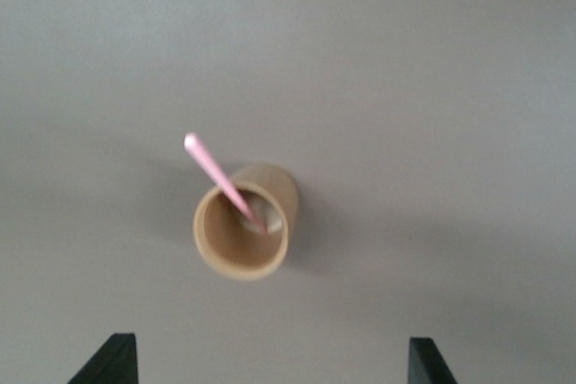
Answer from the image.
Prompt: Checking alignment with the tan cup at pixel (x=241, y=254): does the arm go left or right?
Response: For alignment with the tan cup at pixel (x=241, y=254), the direction of travel is left.

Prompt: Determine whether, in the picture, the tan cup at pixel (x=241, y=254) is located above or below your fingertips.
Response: The tan cup at pixel (x=241, y=254) appears above the fingertips in the picture.

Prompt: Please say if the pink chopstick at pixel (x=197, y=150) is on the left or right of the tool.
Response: To bring the tool in line with the pink chopstick at pixel (x=197, y=150), nudge it left.

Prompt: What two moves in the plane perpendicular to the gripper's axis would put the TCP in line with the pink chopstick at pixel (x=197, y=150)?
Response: Aligning the claw with the pink chopstick at pixel (x=197, y=150) in the end effector's frame takes 6.4cm to the left and 6.1cm up.

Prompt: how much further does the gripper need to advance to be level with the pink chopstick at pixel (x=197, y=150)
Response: Depth-wise, along the approach, the pink chopstick at pixel (x=197, y=150) lies in front of the fingers by 16.6cm.

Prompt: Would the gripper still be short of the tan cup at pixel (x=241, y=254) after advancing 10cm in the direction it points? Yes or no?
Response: yes

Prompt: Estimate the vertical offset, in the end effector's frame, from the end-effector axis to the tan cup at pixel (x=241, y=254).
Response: For the arm to point straight at the tan cup at pixel (x=241, y=254), its up/down shift in the tool frame is 4.1cm down.

